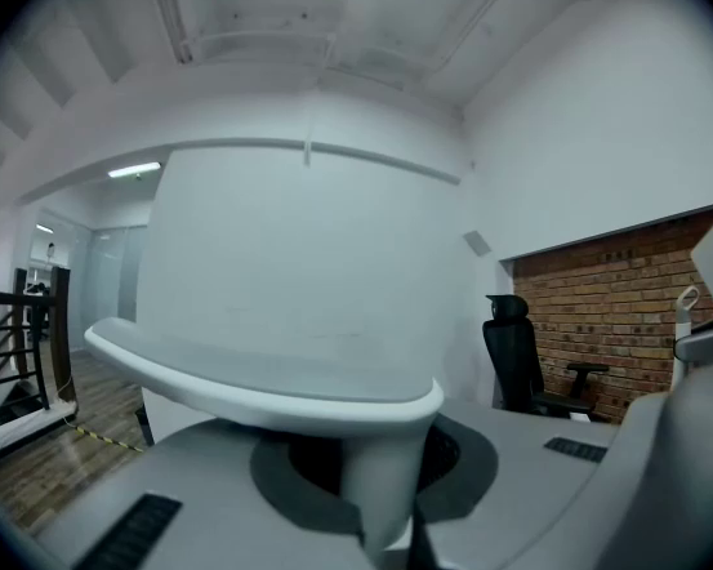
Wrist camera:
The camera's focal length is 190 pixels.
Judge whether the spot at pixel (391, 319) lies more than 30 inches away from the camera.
yes
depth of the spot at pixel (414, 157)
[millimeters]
I'd estimate 1307 millimeters.
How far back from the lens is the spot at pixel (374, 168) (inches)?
It's about 50.3 inches away.
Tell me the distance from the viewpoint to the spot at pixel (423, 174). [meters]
Its depth is about 1.385 meters.
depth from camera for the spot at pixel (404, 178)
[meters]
1.332 meters from the camera.
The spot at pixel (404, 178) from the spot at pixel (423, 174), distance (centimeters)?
About 20.0 centimeters.
